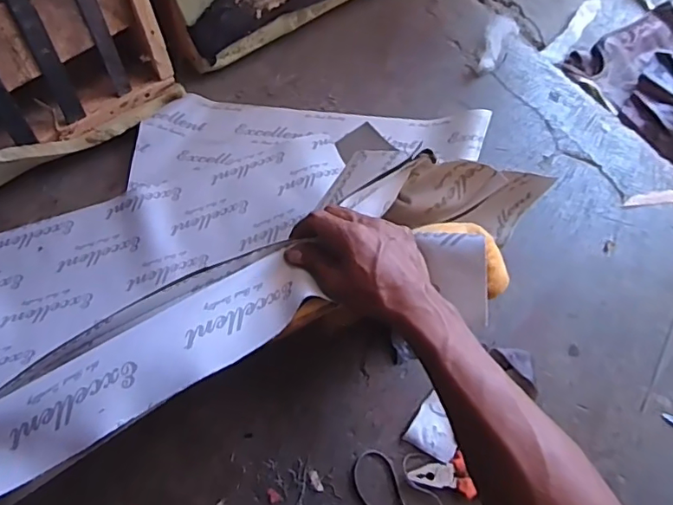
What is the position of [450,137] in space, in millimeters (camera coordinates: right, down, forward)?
(162, -172, 815)

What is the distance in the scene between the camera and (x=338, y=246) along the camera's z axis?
47.1 cm

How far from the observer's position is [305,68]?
827 millimetres

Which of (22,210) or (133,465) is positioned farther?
(22,210)

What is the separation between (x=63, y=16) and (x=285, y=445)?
0.593 m

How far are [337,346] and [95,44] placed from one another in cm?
50.7

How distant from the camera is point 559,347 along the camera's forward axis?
761 mm

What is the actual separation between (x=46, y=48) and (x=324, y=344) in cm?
51.2

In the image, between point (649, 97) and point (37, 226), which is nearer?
point (37, 226)

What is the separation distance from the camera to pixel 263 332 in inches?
18.40

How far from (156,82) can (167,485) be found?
1.759 feet

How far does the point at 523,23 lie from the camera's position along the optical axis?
3.731ft

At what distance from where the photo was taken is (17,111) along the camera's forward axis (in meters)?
0.605

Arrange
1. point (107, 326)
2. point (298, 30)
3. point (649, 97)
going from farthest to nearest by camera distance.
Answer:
point (649, 97)
point (298, 30)
point (107, 326)

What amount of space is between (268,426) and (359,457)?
0.115m

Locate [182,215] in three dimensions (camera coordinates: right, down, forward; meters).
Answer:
(-0.215, -0.052, 0.700)

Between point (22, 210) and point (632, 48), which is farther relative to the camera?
point (632, 48)

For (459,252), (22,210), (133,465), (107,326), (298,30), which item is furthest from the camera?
(298,30)

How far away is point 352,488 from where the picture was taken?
63.8 centimetres

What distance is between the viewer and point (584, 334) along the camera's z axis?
0.771m

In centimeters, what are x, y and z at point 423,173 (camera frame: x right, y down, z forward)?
(9.0, -8.8, 60.0)

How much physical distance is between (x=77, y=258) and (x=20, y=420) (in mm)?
300

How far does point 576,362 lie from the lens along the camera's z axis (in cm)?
76.0
